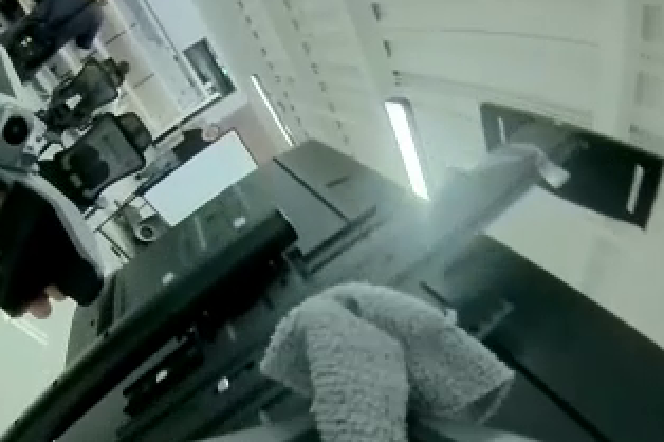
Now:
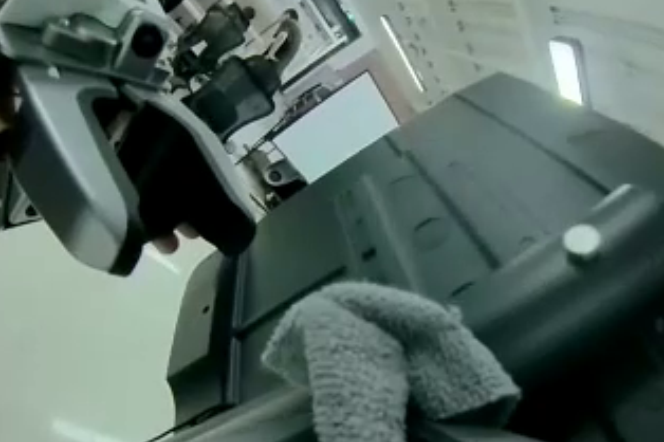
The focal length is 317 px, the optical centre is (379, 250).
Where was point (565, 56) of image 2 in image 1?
[398, 114]
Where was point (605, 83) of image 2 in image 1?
[436, 136]
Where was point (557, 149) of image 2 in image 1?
[318, 190]
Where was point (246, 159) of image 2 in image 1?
[116, 216]
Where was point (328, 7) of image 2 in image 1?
[204, 61]
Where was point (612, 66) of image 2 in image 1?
[443, 121]
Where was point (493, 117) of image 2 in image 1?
[290, 173]
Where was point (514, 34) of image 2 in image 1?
[364, 95]
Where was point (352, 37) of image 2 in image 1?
[225, 92]
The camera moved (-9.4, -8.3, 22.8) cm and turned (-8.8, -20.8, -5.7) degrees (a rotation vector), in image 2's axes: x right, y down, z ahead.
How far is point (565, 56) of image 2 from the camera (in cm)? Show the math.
Same point in image 1: (398, 114)
Lens distortion: too large to triangulate
Estimated depth ~ 129.2 cm
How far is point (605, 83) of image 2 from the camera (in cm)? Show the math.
Same point in image 1: (436, 136)
Lens distortion: too large to triangulate
Estimated depth ~ 163.3 cm
